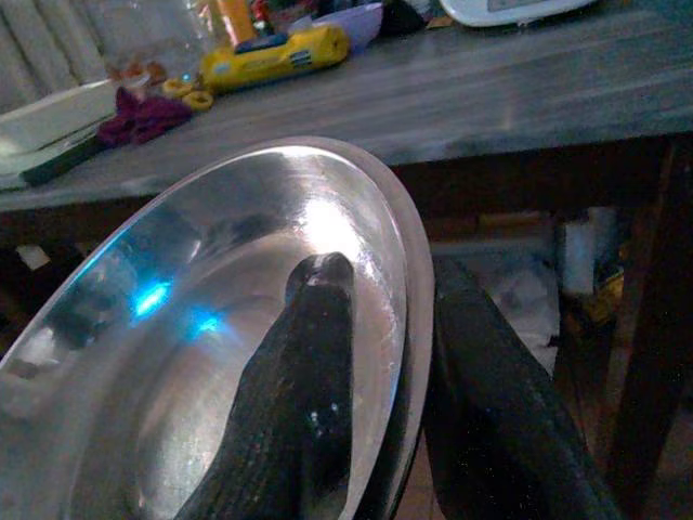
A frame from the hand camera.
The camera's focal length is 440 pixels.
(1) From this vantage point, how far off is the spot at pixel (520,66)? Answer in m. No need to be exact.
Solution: The spot at pixel (520,66) sits about 0.47 m away.
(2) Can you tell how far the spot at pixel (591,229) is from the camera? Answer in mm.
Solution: The spot at pixel (591,229) sits about 801 mm away.
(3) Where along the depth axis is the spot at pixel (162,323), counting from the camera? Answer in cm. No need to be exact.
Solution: Its depth is about 19 cm.
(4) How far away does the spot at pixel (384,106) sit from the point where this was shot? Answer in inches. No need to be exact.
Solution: 18 in.
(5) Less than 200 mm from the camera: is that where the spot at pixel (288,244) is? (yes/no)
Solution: yes
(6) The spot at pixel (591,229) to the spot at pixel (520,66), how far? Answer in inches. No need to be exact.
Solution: Straight line: 18 in.
